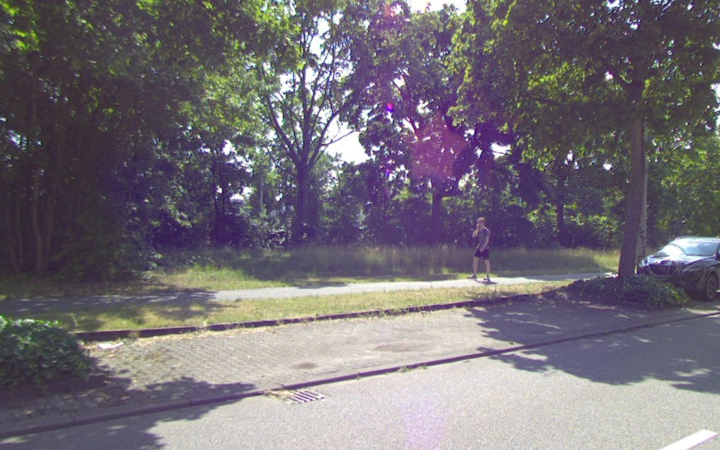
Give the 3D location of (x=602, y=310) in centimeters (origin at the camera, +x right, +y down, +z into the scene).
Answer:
(505, 172, 1276)

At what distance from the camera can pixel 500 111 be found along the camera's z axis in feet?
54.1

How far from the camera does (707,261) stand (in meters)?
15.6

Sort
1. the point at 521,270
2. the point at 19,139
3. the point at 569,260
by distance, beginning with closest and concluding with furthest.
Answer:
the point at 19,139 < the point at 521,270 < the point at 569,260

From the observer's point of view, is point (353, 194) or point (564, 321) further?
point (353, 194)

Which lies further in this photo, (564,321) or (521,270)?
(521,270)

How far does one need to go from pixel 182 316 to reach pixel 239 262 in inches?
376

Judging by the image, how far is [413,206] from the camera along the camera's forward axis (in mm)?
38430

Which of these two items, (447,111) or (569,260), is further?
(569,260)

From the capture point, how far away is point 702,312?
42.3 feet

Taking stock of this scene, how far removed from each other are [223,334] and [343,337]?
173 cm

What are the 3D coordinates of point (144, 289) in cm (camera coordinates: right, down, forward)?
(-446, 129, 1303)

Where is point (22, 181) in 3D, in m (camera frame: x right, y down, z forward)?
(-7.74, -0.96, 14.64)

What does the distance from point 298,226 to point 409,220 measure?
13.4m

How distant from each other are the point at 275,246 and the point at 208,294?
15.6 m

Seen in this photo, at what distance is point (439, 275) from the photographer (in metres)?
18.6

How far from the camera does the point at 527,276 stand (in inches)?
775

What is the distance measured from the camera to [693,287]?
15.4 metres

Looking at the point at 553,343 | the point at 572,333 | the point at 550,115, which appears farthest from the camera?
the point at 550,115

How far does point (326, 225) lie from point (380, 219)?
16.3 ft

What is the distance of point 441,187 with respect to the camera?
93.1ft

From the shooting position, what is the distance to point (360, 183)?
32.4m

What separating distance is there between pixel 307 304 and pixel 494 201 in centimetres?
2694
